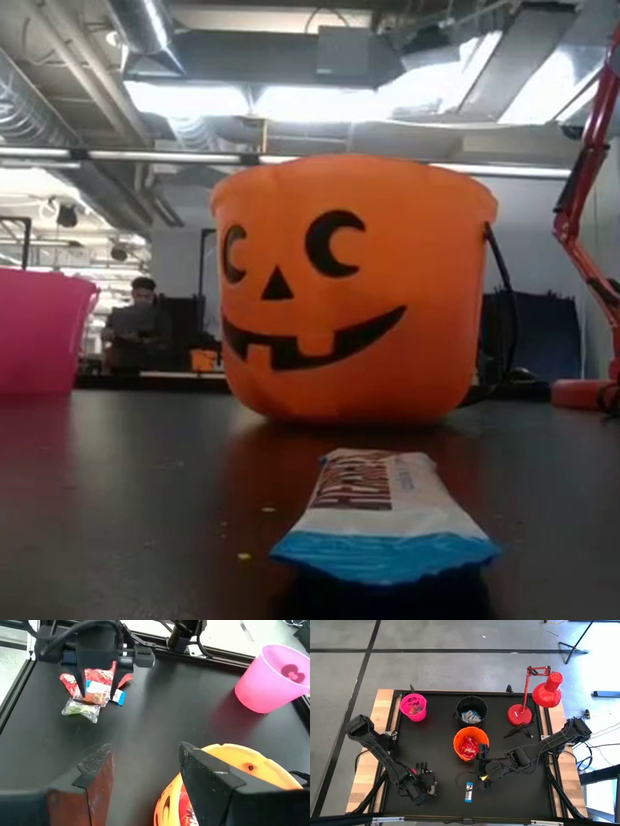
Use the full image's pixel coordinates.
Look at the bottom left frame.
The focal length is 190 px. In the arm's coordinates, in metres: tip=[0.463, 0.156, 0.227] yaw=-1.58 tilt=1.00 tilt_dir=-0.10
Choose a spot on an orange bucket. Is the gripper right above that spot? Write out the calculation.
Orange bucket: pixel (243, 760)
Going straight down, the gripper lands at: (113, 818)
Error right in the picture ≈ 0.164 m
Error up in the picture ≈ 0.059 m
Picture right, in the arm's axes = (cos(yaw), sin(yaw)) = (cos(-1.58), sin(-1.58)) = (-0.009, -1.000)
Picture up, in the arm's axes = (-sin(yaw), cos(yaw)) = (1.000, -0.009)
Move = error right × picture right + error up × picture up = 0.164 × (-0.009, -1.000) + 0.059 × (1.000, -0.009) = (0.058, -0.165) m
Goal = tip + move = (0.463, 0.156) + (0.058, -0.165) = (0.521, -0.009) m
Length of the move = √(0.058² + (-0.165)²) = 0.175 m
Lined up (within 0.02 m)? 0.175 ≥ 0.02, so no
